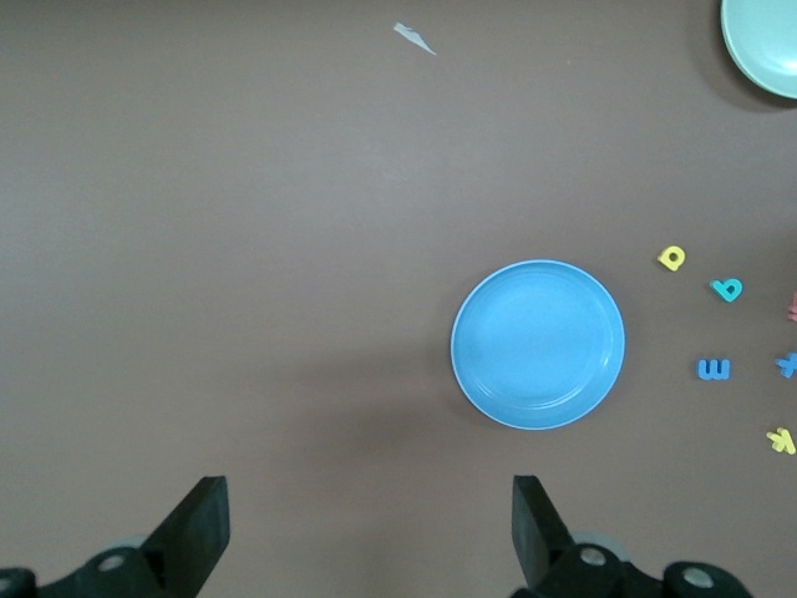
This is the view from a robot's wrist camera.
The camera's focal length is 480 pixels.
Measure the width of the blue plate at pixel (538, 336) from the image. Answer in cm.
19.7cm
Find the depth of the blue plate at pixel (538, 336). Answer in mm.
565mm
